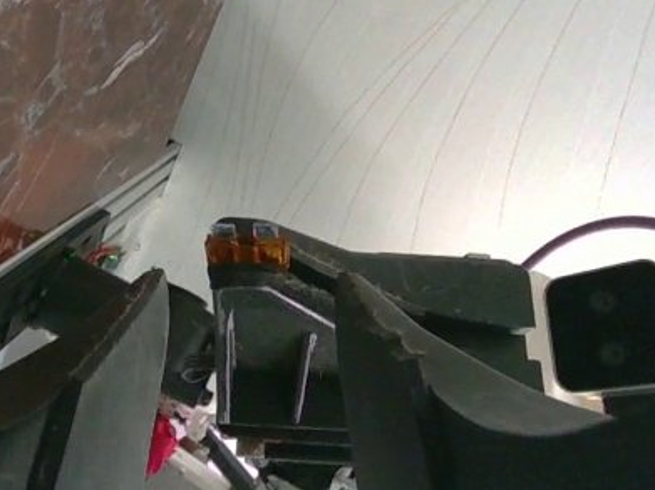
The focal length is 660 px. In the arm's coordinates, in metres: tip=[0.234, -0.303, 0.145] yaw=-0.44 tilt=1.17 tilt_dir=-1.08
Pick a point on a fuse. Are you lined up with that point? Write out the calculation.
Fuse: pixel (248, 243)
Where the gripper would land if lowered vertically: (226, 276)
Offset right in the image ~ 0.009 m
Offset up in the image ~ 0.005 m
Image right, in the arm's axes = (cos(yaw), sin(yaw)) = (cos(-0.44), sin(-0.44)) = (0.905, -0.426)
Image up, in the arm's axes = (-sin(yaw), cos(yaw)) = (0.426, 0.905)
Move = offset right * image right + offset up * image up = 0.009 * (0.905, -0.426) + 0.005 * (0.426, 0.905) = (0.010, 0.001) m
Goal = tip + move = (0.234, -0.303) + (0.010, 0.001) = (0.244, -0.302) m
Distance to move = sqrt(0.010**2 + 0.001**2) = 0.010 m
Lined up (within 0.02 m)? 0.010 < 0.02, so yes
